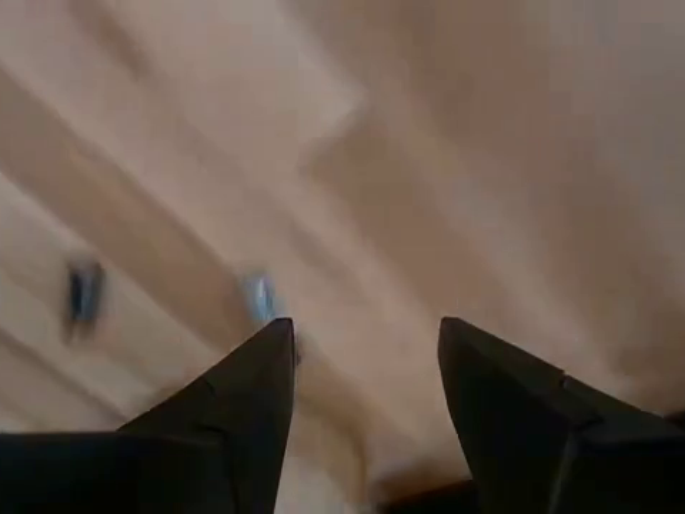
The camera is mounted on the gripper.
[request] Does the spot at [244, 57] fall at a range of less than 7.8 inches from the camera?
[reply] Yes.
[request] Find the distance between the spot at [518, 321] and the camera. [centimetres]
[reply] Approximately 19.8 centimetres.
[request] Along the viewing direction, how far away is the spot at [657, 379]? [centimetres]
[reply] 20.7 centimetres or so.
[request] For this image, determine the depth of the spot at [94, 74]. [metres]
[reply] It's 0.158 metres away.
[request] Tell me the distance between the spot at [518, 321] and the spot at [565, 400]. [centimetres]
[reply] Close to 13.8 centimetres.
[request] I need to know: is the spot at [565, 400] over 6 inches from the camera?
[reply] No.
